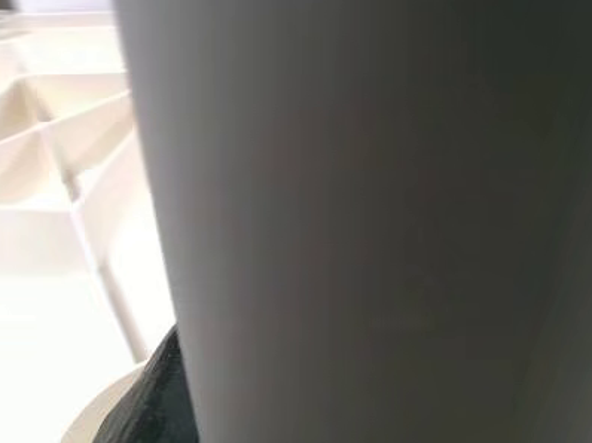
Range to the point at (372, 60)? Around 39 millimeters.
From this vantage point, how far off is the point at (319, 271)? Around 46 millimeters.
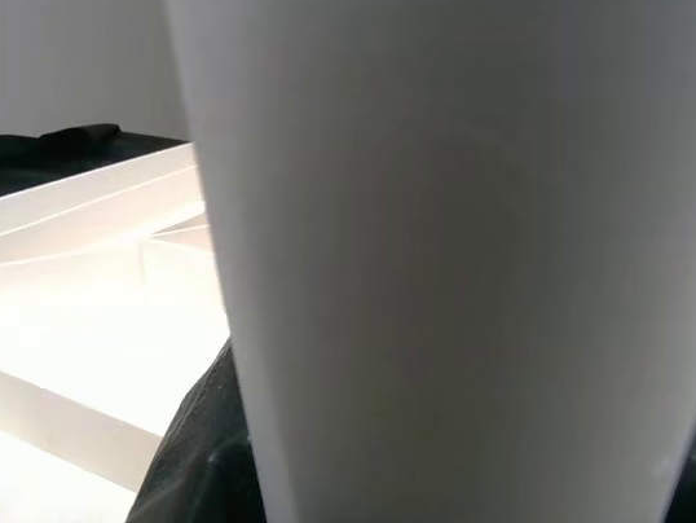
Range to the point at (382, 139)? Around 44 millimeters.
From this vantage point, how far off is the point at (274, 513)? Around 68 millimeters.
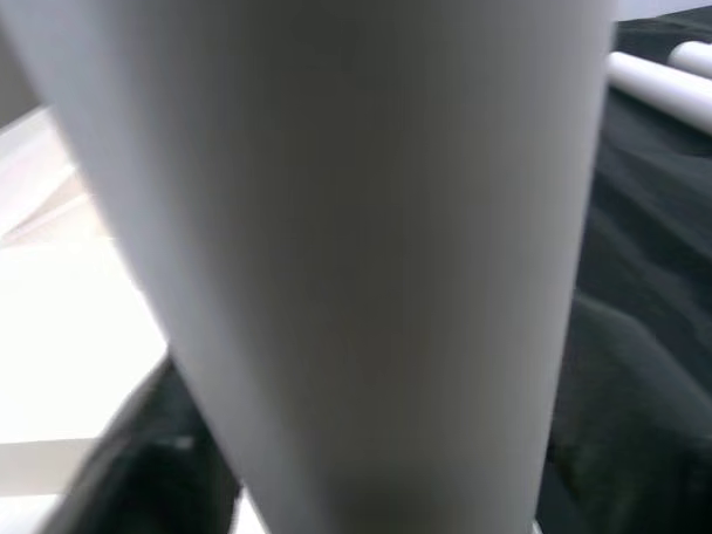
Range to the point at (348, 225)? Around 44 millimeters.
From this vantage point, how far off is the point at (431, 200)? Around 44 millimeters.
